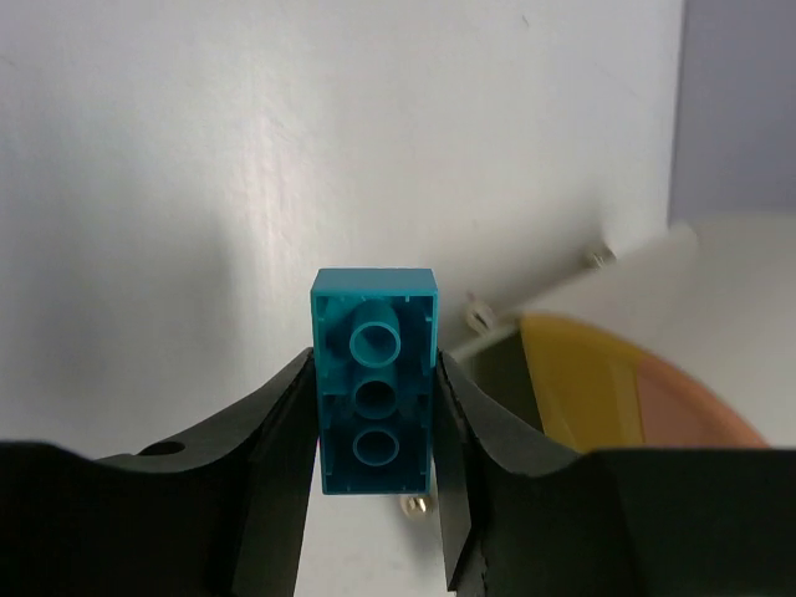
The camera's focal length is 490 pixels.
Q1. Range to the cyan lego at pixel x=374, y=316?
A: 5 in B: 1 in C: 2 in D: 3 in
A1. A

